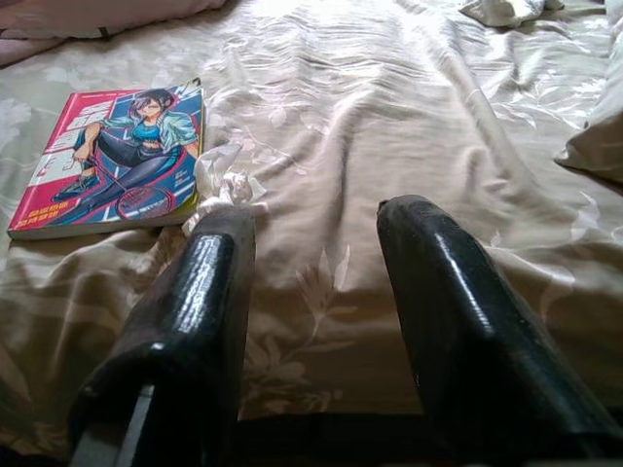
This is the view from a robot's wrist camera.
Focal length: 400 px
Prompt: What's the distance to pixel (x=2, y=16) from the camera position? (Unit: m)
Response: approximately 0.41 m

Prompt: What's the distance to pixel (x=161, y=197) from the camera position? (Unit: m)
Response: approximately 0.28 m

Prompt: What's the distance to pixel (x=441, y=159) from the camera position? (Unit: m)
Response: approximately 0.34 m

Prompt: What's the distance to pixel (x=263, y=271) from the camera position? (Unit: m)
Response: approximately 0.26 m

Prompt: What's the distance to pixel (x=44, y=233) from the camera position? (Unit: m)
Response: approximately 0.26 m

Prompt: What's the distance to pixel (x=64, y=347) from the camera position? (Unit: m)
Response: approximately 0.25 m

